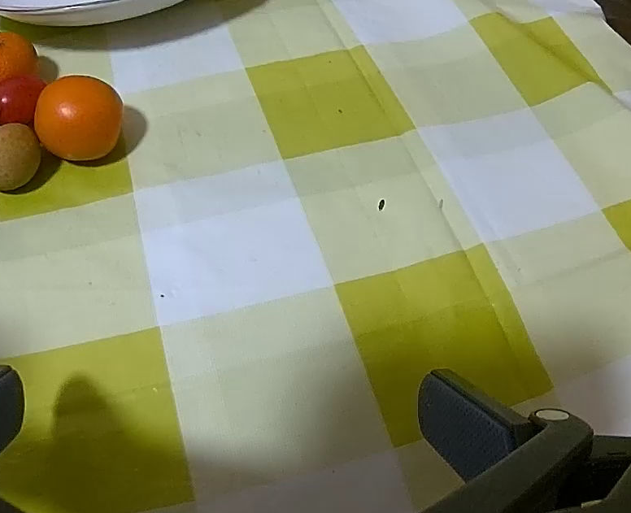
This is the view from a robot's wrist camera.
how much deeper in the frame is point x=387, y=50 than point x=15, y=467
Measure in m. Approximately 0.113 metres.
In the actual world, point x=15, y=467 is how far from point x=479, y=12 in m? Straight line: 0.279 metres.
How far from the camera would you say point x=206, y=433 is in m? Close to 0.166 metres.
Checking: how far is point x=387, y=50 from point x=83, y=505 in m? roughly 0.222 metres
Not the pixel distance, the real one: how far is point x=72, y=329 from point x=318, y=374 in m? They're about 0.078 metres apart.
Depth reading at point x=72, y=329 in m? The depth is 0.181 metres.
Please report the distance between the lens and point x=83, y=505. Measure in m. It's about 0.149 metres away.
